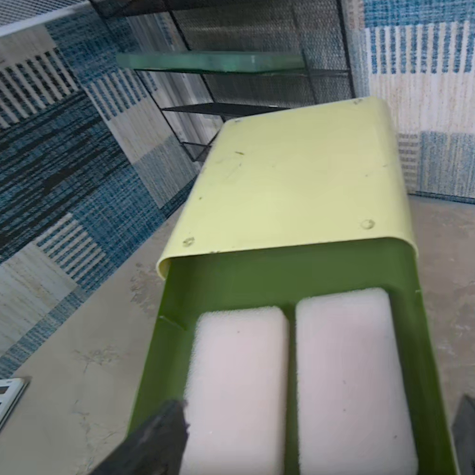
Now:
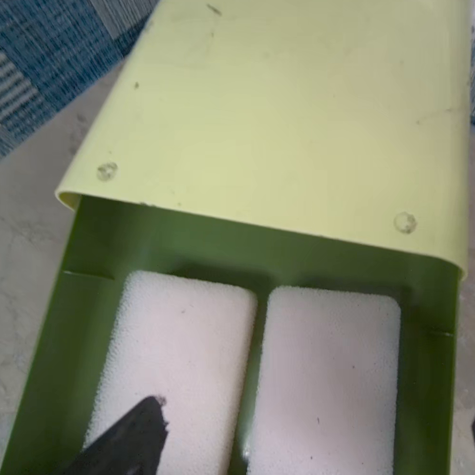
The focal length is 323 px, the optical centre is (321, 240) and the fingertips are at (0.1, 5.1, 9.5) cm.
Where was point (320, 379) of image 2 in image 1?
[340, 352]
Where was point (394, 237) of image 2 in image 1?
[362, 232]
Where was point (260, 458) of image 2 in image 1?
[306, 421]
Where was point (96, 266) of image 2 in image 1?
[176, 318]
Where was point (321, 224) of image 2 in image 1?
[317, 235]
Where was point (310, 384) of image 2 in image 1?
[333, 358]
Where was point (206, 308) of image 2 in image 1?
[254, 325]
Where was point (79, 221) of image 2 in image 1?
[167, 285]
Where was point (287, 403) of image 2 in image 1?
[319, 376]
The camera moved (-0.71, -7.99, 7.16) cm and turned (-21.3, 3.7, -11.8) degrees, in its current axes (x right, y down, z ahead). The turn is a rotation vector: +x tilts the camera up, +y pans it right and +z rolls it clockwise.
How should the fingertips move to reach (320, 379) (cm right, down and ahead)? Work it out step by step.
Same point in image 1: (340, 352)
Lens distortion: small
Without the rotation = (340, 352) rotated by (21.3, -3.7, 11.8) degrees = (309, 228)
Shift in y = 228 - 379 = -151 px
Pixels from centre = 228 - 240 = -12 px
Depth = (focal length * move down - pixels from centre * move ahead) / shift = (323 * (-7.99) - (-12) * 7.16) / (-151) = (-2580.77 - (-85.92)) / (-151) = -2494.85 / (-151) = 16.5 cm
Right of the camera ≈ 0.0 cm
Down from the camera ≈ 6.6 cm
From the fingertips = (right, down, depth) - fingertips = (0.0, 6.6, 16.5) - (0.1, 5.1, 9.5) = (-0.1, 1.5, 7.0) cm
Would closing now pinch that exact spot? no
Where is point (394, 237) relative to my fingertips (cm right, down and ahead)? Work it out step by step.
Same point in image 1: (362, 232)
Lens distortion: small
Without the rotation = (362, 232) rotated by (21.3, -3.7, 11.8) degrees = (357, 114)
Shift in y = 114 - 237 = -123 px
Pixels from centre = 114 - 240 = -126 px
Depth = (focal length * move down - pixels from centre * move ahead) / shift = (323 * (-7.99) - (-126) * 7.16) / (-123) = (-2580.77 - (-902.16)) / (-123) = -1678.61 / (-123) = 13.6 cm
Right of the camera = (x - centre x) * depth / focal length = (394 - 321) * 13.6 / 323 = 3.1 cm
Down from the camera = (y - centre y) * depth / focal length = (237 - 240) * 13.6 / 323 = -0.1 cm
From the fingertips = (right, down, depth) - fingertips = (3.1, -0.1, 13.6) - (0.1, 5.1, 9.5) = (3.0, -5.2, 4.1) cm
Would closing now pinch that exact spot? no
